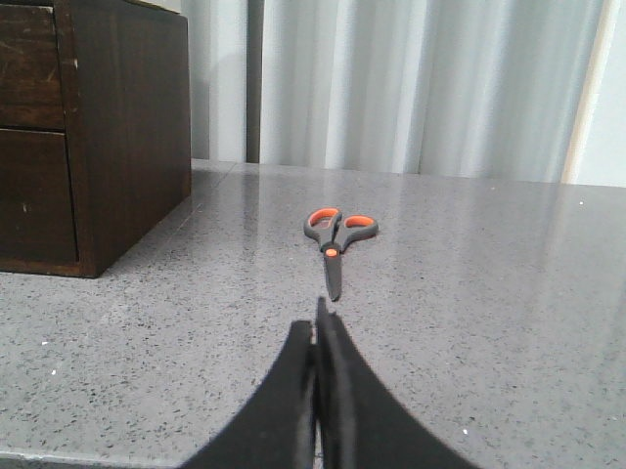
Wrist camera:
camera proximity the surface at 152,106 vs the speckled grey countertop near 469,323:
the speckled grey countertop near 469,323
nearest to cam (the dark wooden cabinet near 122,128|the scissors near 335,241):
the dark wooden cabinet
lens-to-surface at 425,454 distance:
6.3 centimetres
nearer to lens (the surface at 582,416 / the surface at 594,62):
the surface at 582,416
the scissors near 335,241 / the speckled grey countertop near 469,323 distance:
15.8 centimetres
